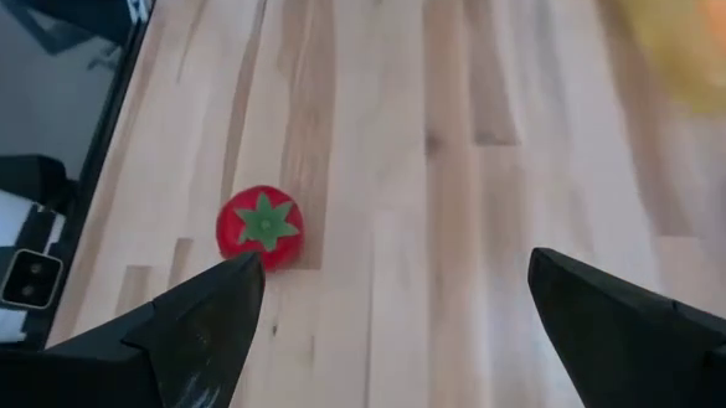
**How far does the camera sit from the point at x=498, y=325? I need it in centimeters. Just the number.**
30.2

**Okay, the point at x=629, y=115 versus the point at x=564, y=325: which one's closer to the camera?**
point at x=564, y=325

**The point at x=500, y=16 — depth? I need it in centimeters. Just the number.**
41.6

**At what distance from the camera does the point at x=176, y=154 appear? I need it in centimeters. Just the number.**
39.4

**Tell me the distance between the point at x=498, y=325 and the point at x=176, y=154. I need it in centimeters. Just the number.**
33.3

**What's the z-distance of the point at x=452, y=168 from the camera? I need it in centimeters. Just the number.**
35.6

**the depth at the point at x=349, y=156? I need it in centimeters. Just the number.**
37.1

